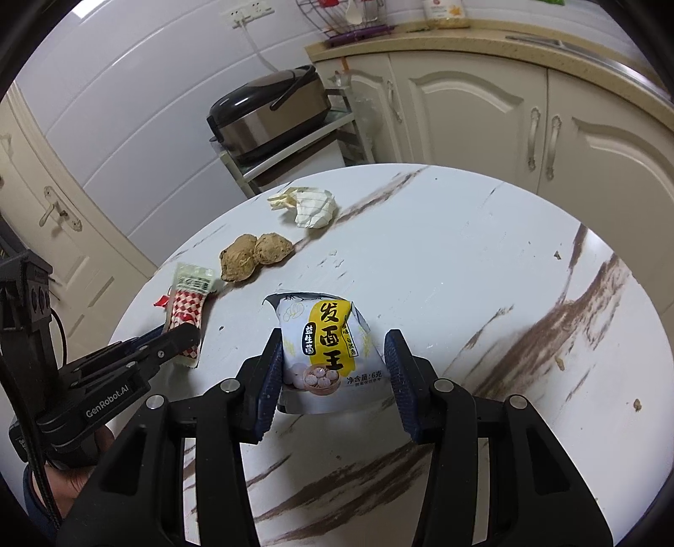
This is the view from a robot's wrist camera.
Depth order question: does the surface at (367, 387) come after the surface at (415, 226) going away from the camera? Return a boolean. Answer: false
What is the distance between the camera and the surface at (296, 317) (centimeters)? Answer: 11.6 cm
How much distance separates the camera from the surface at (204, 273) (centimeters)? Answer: 19.6 cm
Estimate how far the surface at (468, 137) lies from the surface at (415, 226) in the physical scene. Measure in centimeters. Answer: 51.8 cm
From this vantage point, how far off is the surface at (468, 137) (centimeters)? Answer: 51.2 cm
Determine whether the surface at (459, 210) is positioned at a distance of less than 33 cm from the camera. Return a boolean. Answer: true
